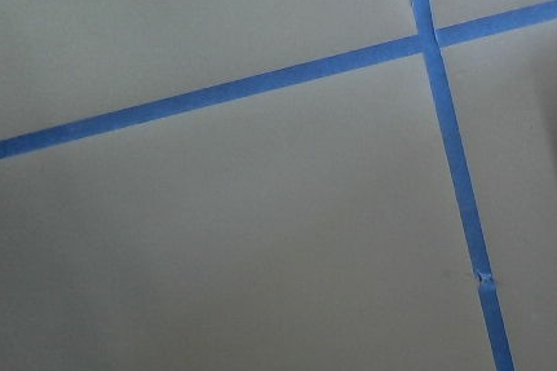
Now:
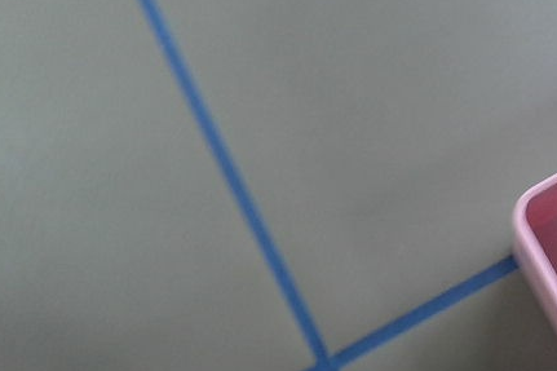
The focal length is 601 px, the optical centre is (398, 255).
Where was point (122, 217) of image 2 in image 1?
out of view
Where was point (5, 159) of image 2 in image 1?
out of view
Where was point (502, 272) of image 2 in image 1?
out of view
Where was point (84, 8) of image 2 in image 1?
out of view
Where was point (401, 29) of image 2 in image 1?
out of view
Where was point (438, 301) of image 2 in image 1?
out of view
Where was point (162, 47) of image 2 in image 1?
out of view
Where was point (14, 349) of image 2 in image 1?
out of view
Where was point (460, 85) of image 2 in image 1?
out of view
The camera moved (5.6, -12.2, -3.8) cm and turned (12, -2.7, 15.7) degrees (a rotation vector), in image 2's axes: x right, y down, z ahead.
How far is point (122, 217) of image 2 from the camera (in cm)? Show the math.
In image 1: out of view, so can't triangulate
Depth ≈ 40.6 cm
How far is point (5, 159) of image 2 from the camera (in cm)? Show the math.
In image 1: out of view, so can't triangulate
Depth ≈ 41.7 cm
